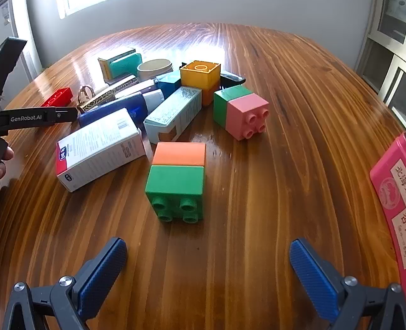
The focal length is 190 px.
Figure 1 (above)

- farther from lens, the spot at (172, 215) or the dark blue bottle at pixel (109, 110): The dark blue bottle at pixel (109, 110).
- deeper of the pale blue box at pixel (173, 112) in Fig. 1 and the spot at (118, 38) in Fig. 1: The spot at (118, 38) in Fig. 1.
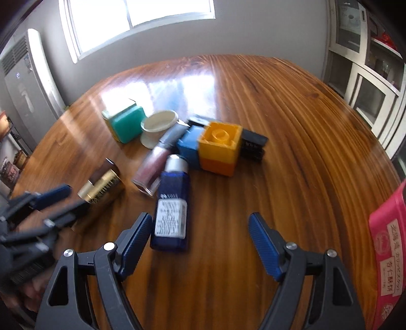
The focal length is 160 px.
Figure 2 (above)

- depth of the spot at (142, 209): 14 centimeters.
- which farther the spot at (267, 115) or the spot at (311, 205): The spot at (267, 115).
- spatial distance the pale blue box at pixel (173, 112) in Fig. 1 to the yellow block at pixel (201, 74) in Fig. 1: 5 centimeters.
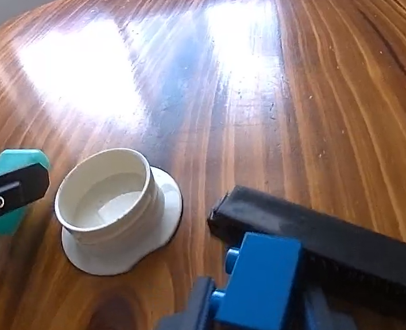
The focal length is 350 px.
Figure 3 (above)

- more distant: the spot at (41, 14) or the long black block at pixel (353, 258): The spot at (41, 14).
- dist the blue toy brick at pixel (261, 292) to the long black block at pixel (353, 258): 3 centimeters.
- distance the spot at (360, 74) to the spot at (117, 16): 33 centimeters.
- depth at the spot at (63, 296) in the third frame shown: 15 centimeters.
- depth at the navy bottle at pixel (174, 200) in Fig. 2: 12 centimeters.
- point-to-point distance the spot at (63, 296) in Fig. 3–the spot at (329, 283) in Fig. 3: 12 centimeters.
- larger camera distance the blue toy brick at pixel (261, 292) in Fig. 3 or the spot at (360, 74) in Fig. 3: The spot at (360, 74) in Fig. 3.
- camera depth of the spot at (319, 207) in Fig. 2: 12 centimeters.
